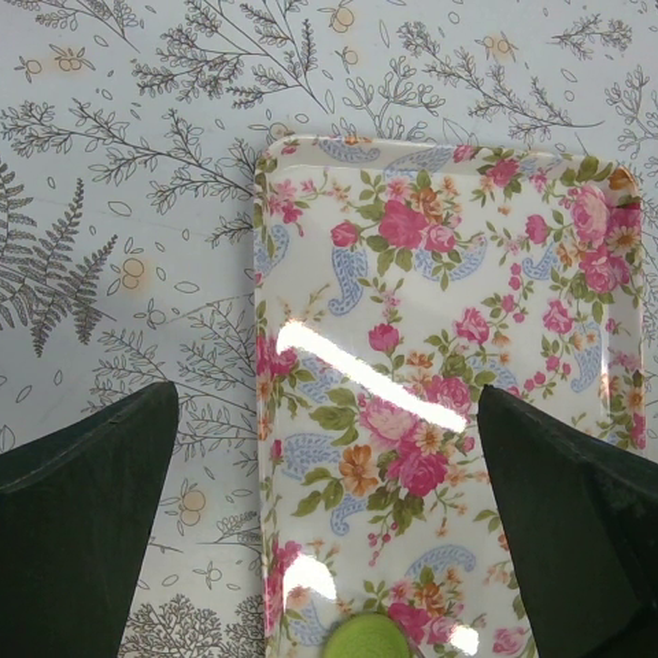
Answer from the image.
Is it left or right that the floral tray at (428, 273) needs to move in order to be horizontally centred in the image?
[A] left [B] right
[A] left

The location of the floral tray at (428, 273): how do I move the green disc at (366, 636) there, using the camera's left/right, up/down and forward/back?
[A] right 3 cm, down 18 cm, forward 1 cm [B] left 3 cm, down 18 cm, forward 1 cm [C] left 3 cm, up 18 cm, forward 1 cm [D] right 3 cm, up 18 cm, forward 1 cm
[D] right 3 cm, up 18 cm, forward 1 cm

